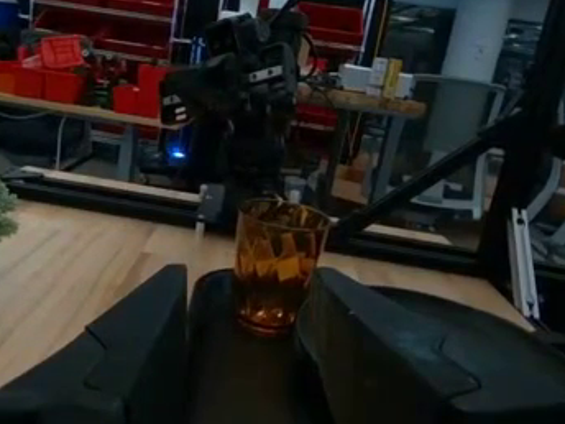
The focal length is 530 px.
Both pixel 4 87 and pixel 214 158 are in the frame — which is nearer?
pixel 214 158

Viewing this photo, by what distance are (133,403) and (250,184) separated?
71.4cm

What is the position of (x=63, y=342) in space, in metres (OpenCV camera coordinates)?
(-0.184, 0.110, 0.427)

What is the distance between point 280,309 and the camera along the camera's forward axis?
0.51 metres

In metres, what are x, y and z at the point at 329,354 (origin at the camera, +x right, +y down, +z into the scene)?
(0.008, 0.025, 0.097)

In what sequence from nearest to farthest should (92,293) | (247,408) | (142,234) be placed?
(247,408) < (92,293) < (142,234)

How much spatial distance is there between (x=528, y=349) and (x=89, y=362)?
0.54 meters

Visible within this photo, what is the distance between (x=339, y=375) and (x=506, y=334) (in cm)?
50.8

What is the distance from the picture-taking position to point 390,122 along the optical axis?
2.24 meters

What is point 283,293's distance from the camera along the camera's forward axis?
1.642 feet

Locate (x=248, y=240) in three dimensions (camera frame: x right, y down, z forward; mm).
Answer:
(-33, 27, 499)

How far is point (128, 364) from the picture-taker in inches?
2.51

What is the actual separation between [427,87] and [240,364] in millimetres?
2568

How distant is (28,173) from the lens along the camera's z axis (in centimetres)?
78.8

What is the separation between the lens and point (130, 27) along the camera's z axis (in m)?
3.94

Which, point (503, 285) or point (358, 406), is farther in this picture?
point (503, 285)

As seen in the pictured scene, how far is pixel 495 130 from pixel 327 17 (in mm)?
3207

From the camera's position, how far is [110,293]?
52.6 cm

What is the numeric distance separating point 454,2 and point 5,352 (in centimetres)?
478.8

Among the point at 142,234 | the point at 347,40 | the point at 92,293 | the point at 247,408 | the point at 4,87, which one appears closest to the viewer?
the point at 247,408

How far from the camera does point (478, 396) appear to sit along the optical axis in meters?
0.06

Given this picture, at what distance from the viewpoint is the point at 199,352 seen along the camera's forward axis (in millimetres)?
454
